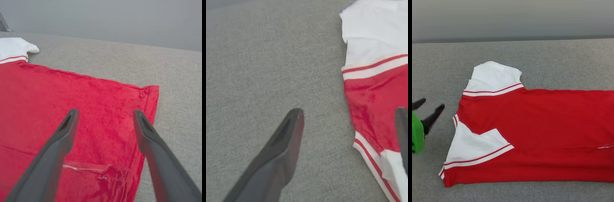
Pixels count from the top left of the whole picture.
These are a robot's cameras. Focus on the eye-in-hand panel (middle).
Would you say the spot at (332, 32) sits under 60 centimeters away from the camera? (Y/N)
Y
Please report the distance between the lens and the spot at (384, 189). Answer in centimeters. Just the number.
19.4
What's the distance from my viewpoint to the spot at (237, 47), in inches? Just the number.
11.6
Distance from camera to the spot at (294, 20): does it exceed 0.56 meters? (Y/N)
N
